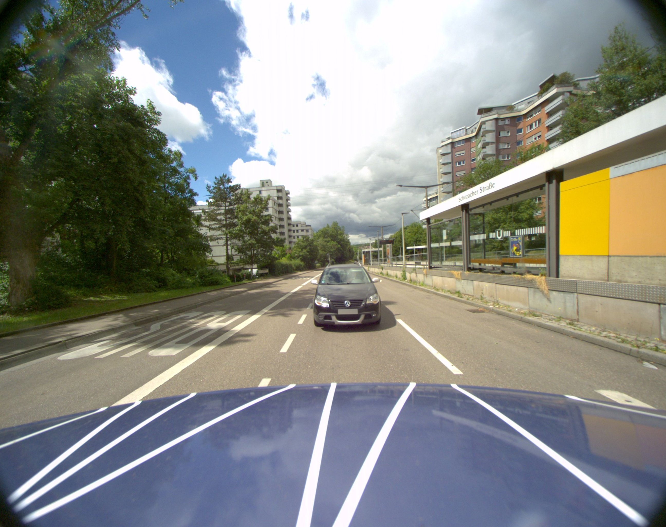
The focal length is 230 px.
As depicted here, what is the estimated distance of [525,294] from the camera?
602 centimetres

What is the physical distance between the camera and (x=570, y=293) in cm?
484

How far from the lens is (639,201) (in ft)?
12.2

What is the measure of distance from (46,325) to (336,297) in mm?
8026

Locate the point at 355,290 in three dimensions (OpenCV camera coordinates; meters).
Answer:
(0.54, 0.62, 5.96)

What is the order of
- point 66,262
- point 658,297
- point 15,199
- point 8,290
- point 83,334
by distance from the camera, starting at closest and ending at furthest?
point 658,297 → point 83,334 → point 15,199 → point 8,290 → point 66,262

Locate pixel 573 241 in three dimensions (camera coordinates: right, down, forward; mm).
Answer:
(4895, -508, 4781)

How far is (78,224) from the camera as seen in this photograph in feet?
29.5

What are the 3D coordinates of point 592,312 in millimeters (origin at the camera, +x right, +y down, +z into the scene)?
(4915, 870, 4446)

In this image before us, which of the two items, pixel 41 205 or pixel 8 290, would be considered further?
pixel 8 290

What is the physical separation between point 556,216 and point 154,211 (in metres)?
18.4

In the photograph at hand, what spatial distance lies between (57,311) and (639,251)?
50.4 feet

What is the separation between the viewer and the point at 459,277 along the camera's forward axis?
363 inches

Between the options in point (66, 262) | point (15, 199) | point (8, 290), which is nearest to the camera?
point (15, 199)

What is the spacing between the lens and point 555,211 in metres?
5.15

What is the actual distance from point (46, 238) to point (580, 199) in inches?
626

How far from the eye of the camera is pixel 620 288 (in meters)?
4.03

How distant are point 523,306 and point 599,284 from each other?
1.92m

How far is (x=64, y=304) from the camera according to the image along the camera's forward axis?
848 centimetres

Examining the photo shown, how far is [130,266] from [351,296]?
18.7m

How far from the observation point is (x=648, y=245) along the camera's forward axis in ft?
11.9

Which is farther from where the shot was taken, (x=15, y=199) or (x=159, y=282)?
(x=159, y=282)

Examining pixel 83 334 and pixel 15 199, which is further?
pixel 15 199
